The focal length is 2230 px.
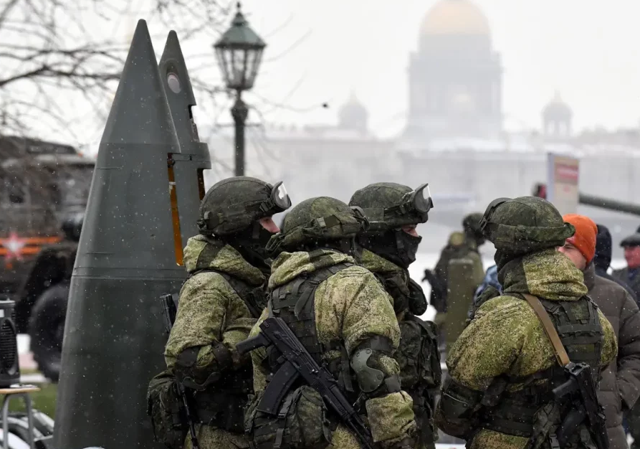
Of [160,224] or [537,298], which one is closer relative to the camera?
[537,298]

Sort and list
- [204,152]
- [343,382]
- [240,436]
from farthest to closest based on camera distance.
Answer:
[204,152]
[240,436]
[343,382]

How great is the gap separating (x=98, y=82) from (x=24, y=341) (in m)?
14.2

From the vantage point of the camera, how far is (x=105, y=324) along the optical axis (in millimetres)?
10485

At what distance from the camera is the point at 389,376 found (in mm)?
7547

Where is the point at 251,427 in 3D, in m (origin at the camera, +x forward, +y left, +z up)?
(7.96, 0.24, -0.73)

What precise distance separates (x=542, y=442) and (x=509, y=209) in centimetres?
100

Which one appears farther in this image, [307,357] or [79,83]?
[79,83]

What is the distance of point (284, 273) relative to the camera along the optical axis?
7996 mm

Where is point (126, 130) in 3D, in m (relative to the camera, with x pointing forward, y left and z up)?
(10.73, 0.93, 0.45)

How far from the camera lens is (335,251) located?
8144mm

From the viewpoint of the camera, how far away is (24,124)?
20.6 m

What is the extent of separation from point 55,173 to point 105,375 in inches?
563

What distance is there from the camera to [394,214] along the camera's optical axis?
31.5 feet

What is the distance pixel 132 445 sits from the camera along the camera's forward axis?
408 inches

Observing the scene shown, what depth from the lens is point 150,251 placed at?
10579 millimetres

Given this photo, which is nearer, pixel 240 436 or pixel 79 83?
pixel 240 436

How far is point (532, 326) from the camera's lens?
26.3 feet

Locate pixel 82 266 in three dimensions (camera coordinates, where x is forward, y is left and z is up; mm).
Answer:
(10720, 1140, -201)

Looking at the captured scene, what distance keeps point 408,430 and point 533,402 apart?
736 mm

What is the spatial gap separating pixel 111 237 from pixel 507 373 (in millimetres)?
3012

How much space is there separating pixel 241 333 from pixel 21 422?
3.52 meters

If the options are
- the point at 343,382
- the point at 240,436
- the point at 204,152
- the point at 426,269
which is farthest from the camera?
the point at 426,269
